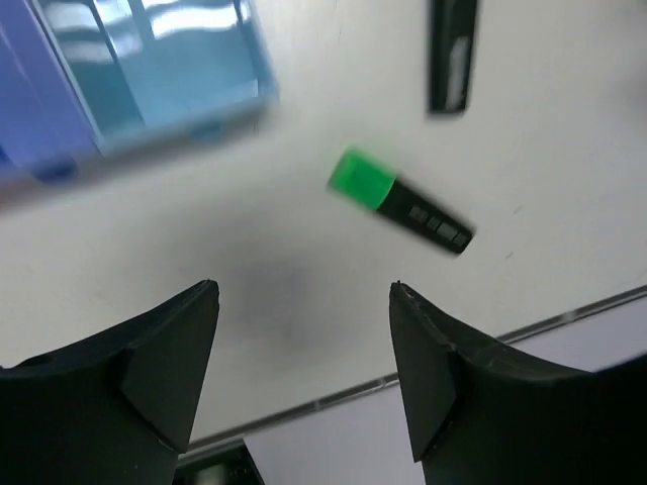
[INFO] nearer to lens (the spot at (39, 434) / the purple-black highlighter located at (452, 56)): The spot at (39, 434)
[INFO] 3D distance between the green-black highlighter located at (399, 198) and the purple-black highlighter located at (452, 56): 8 cm
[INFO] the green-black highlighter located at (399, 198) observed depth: 24 cm
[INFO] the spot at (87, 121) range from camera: 15 cm
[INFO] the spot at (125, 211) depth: 23 cm
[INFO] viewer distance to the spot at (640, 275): 32 cm
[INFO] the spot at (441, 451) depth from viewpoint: 9 cm
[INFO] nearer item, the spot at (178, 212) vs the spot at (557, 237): The spot at (178, 212)
